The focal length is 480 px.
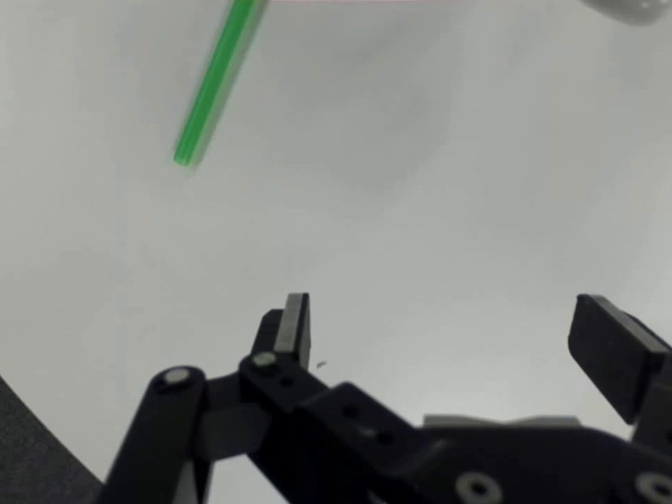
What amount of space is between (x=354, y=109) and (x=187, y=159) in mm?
90

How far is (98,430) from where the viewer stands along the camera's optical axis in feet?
1.141

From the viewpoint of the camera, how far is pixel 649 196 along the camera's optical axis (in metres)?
0.211

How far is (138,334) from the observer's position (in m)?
0.302

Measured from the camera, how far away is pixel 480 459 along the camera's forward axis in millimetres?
76

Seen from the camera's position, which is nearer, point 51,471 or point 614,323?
point 614,323

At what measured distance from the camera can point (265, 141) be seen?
23.5 cm

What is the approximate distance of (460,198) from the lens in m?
0.228

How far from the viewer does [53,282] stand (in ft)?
0.977

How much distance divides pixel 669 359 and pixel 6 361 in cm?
38.2

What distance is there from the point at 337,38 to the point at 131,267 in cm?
17.3

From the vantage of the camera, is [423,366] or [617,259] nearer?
[617,259]

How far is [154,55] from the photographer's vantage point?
0.750 ft

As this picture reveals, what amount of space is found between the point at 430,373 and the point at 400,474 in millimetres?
205

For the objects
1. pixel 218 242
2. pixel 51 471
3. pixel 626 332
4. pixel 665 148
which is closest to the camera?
pixel 626 332

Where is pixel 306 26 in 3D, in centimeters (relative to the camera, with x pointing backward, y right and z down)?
(-21.0, -1.3, -9.9)

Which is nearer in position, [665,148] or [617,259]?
[665,148]

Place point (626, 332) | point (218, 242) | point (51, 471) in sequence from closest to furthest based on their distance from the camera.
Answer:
1. point (626, 332)
2. point (218, 242)
3. point (51, 471)

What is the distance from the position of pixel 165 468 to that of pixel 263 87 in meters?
0.184

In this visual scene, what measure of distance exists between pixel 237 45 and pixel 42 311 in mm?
214

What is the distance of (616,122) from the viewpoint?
0.201m

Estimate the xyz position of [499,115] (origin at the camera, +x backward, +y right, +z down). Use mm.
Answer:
(-209, 72, -60)

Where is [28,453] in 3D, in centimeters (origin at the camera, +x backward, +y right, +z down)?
(-153.1, -97.0, 63.8)
